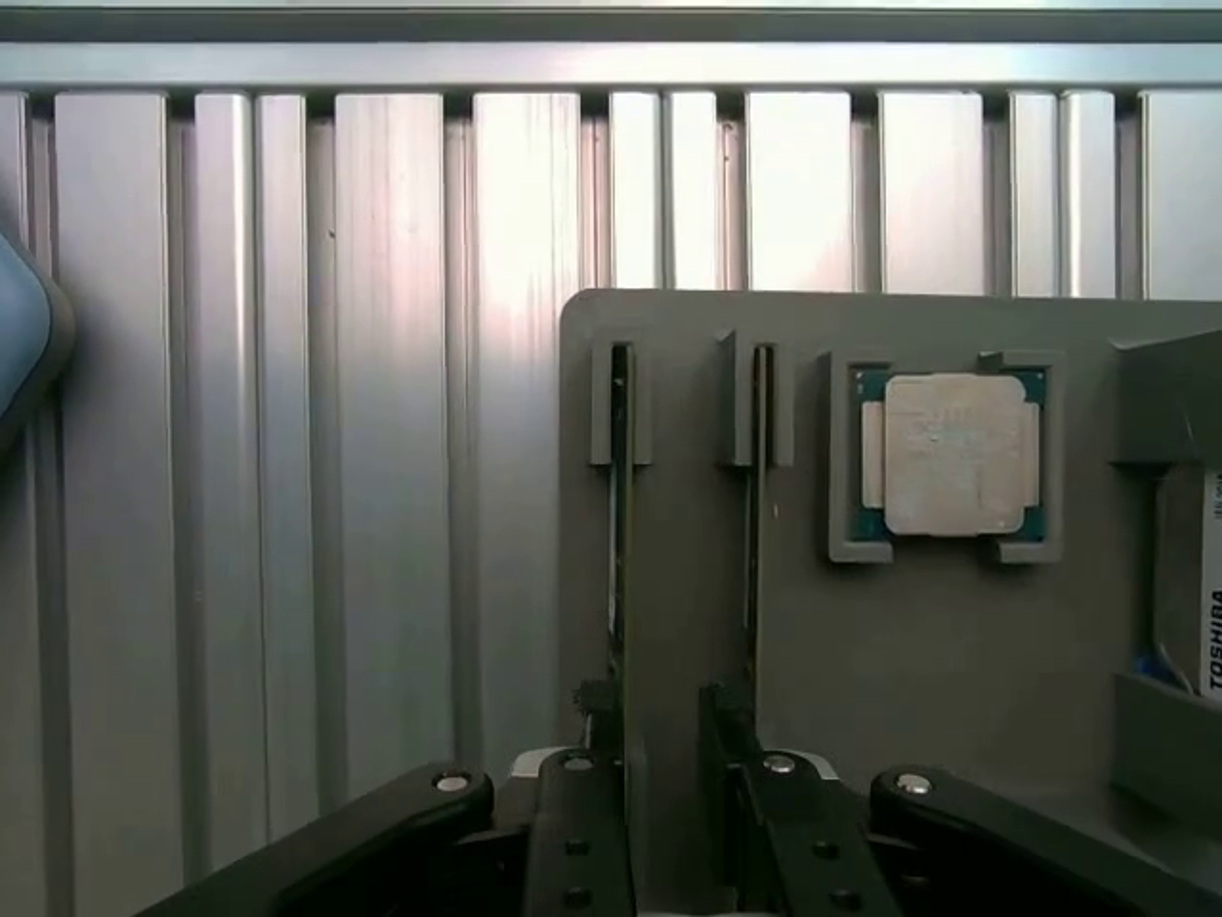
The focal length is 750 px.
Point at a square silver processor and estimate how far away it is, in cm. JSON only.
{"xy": [948, 438], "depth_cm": 19.9}
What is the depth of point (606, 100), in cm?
22.2
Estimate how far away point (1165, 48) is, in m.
0.224
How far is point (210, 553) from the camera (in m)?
0.216
